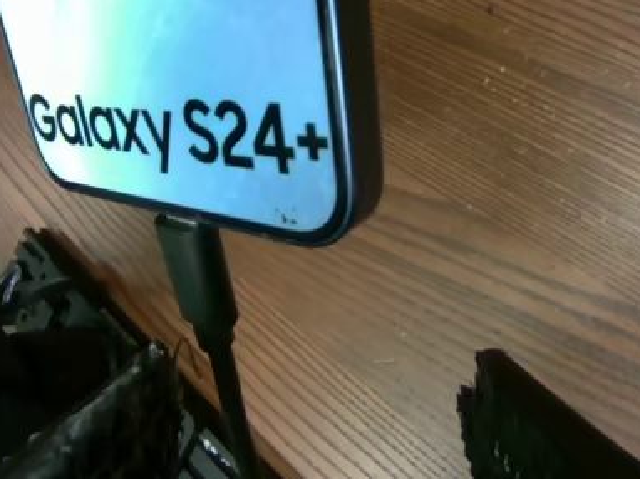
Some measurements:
**Question:** Could you tell me the side and height adjustment to line the gripper up with the phone?
**Answer:** Depth aside, aligning with the phone needs a move of 0.7 in left and 2.5 in up.

